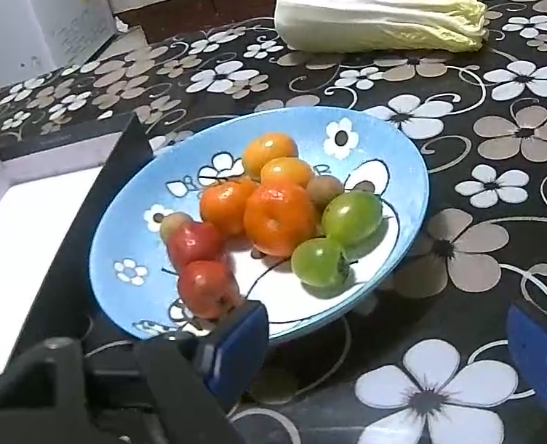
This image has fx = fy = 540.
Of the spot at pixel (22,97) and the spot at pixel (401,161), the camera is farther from the spot at pixel (22,97).
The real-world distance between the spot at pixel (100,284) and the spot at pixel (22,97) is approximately 52 cm.
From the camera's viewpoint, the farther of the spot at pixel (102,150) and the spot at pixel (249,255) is the spot at pixel (102,150).
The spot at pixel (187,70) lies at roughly 58 cm from the camera.
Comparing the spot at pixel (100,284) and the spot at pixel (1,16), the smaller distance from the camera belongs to the spot at pixel (100,284).
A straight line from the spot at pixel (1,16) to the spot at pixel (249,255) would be 197 cm long.
